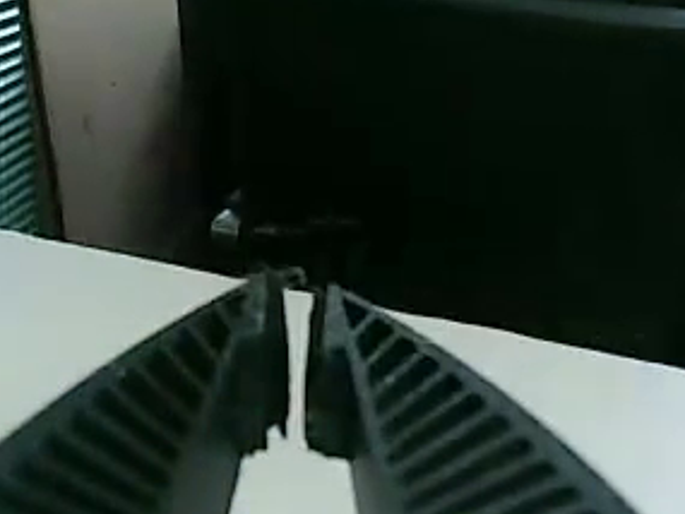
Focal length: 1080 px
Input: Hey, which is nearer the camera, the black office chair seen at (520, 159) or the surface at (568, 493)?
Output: It looks like the surface at (568, 493) is nearer.
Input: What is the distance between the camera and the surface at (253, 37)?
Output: About 947 millimeters.
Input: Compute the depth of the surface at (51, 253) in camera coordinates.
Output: Somewhere near 742 millimeters.
